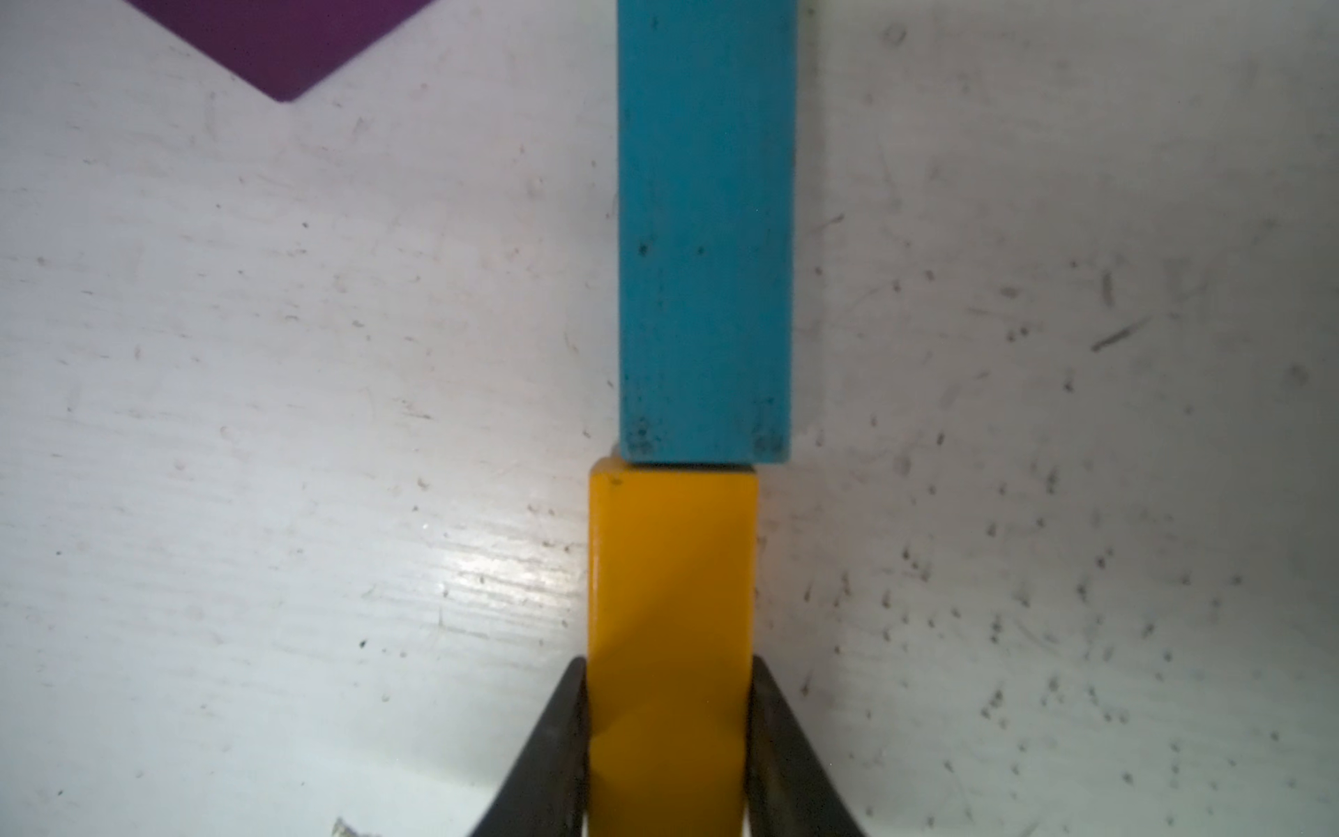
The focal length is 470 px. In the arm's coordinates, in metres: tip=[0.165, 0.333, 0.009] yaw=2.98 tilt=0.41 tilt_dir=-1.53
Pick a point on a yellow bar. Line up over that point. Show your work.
Yellow bar: at (671, 566)
Spot straight below the gripper: (668, 681)
Offset right in the image ≈ 0.001 m
Offset up in the image ≈ 0.026 m
Image right, in the arm's axes = (cos(yaw), sin(yaw)) = (cos(2.98), sin(2.98)) = (-0.987, 0.161)
Image up, in the arm's axes = (-sin(yaw), cos(yaw)) = (-0.161, -0.987)
Move = offset right × image right + offset up × image up = 0.001 × (-0.987, 0.161) + 0.026 × (-0.161, -0.987) = (-0.005, -0.026) m
Target = tip + move = (0.165, 0.333) + (-0.005, -0.026) = (0.160, 0.307) m
Length of the move = √((-0.005)² + (-0.026)²) = 0.026 m
Lined up already (within 0.02 m)? 0.026 ≥ 0.02, so no
